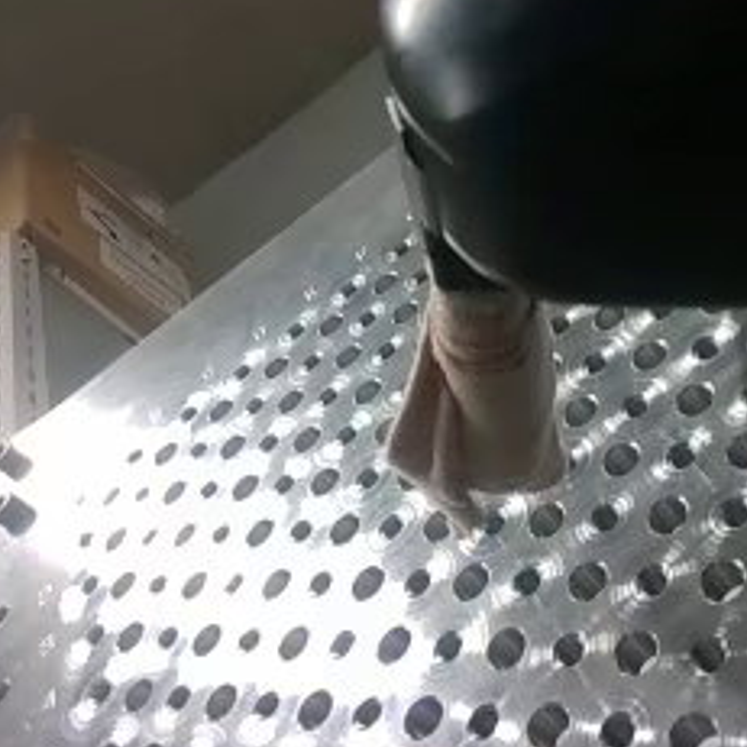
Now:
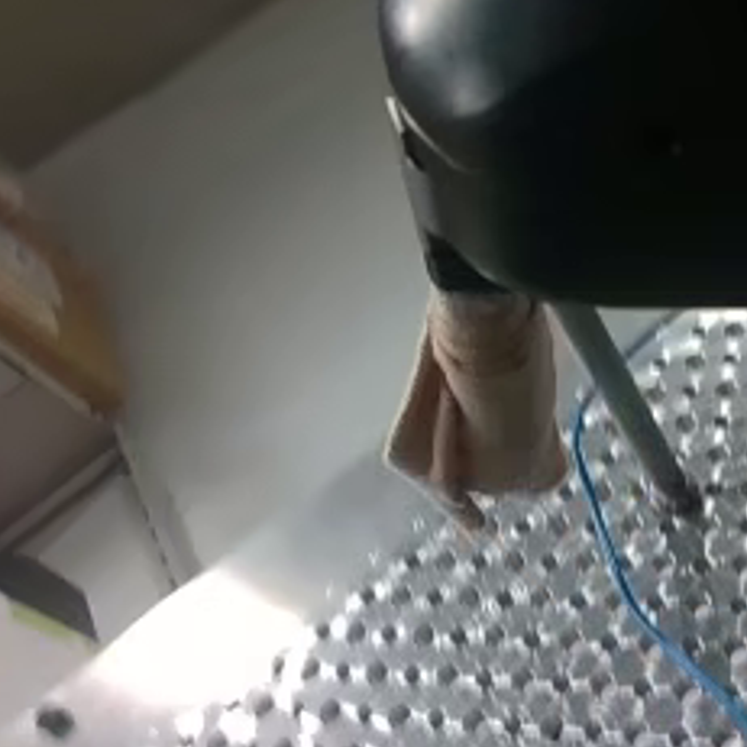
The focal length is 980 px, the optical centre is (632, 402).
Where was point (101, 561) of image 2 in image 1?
hidden
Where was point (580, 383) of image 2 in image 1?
hidden
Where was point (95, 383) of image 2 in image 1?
hidden
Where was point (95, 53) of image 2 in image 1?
[234, 84]
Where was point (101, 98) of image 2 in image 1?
[240, 127]
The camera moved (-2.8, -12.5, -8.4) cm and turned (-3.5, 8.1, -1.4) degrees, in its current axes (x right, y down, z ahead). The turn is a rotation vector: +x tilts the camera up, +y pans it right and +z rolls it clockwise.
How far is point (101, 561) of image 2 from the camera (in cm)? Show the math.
In image 1: hidden, so can't triangulate
Depth ≈ 136.3 cm
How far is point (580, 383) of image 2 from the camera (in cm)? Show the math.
In image 1: hidden, so can't triangulate
Depth ≈ 38.9 cm
